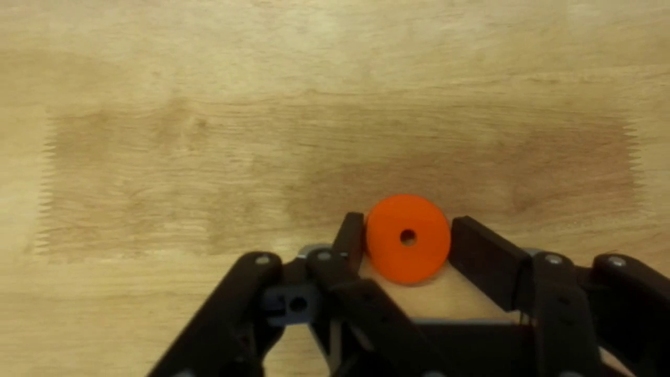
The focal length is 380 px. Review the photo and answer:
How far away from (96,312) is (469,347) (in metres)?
0.159

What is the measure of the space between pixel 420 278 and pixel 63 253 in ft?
0.522

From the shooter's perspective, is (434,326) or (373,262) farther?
(373,262)

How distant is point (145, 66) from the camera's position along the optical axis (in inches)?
7.43

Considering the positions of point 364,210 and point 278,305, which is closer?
point 278,305

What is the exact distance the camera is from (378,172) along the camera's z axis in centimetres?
17.4

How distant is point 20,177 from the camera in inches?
7.14

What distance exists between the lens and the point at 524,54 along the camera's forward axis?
0.182 metres

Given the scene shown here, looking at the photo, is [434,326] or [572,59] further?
[572,59]

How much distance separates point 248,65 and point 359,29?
5.7 cm

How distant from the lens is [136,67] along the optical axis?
0.620ft

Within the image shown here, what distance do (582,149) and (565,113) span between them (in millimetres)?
18

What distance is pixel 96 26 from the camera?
19.5 centimetres

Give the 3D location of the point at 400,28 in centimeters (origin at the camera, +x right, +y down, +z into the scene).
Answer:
(3.1, -7.9, 18.7)

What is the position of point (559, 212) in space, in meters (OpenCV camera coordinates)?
(0.098, 0.010, 0.169)

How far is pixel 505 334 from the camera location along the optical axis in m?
0.091

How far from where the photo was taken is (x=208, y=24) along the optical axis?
0.629 ft

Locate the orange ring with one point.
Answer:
[387,254]
